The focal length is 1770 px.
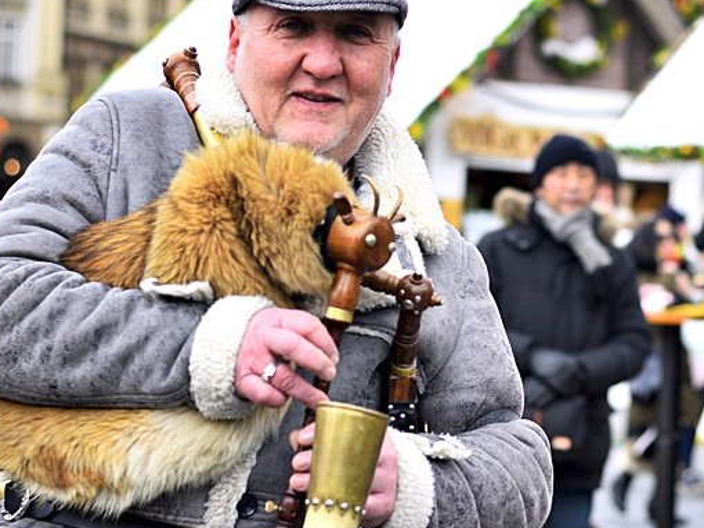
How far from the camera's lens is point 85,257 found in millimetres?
2306

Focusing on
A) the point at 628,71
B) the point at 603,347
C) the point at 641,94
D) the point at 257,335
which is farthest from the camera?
the point at 628,71

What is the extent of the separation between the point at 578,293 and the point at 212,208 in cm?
464

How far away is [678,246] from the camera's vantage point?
11178mm

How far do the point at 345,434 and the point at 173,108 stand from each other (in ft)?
2.12

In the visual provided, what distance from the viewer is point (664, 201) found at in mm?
14255

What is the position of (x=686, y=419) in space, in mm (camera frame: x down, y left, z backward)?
(907, -1949, -10260)

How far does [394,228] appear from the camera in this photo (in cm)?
250

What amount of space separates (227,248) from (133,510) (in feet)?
1.20

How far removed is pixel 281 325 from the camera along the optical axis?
7.07ft

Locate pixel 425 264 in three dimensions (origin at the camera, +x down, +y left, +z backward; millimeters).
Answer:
(1, -106, -2560)

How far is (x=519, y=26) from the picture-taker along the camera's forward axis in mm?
9271

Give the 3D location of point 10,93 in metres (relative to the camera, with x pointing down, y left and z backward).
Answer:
(-4.80, 9.59, -50.07)

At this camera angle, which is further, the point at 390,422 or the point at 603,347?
the point at 603,347

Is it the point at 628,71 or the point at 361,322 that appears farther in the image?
the point at 628,71

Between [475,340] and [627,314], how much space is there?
4.41 meters

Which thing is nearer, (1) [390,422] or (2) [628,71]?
(1) [390,422]

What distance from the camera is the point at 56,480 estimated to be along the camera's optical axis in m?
2.24

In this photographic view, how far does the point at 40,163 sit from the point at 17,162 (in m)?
48.5

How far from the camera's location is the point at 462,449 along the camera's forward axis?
2.38 meters

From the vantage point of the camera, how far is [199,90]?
249 cm

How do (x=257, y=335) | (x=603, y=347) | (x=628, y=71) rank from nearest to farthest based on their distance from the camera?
(x=257, y=335)
(x=603, y=347)
(x=628, y=71)

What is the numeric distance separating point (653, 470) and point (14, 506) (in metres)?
8.28
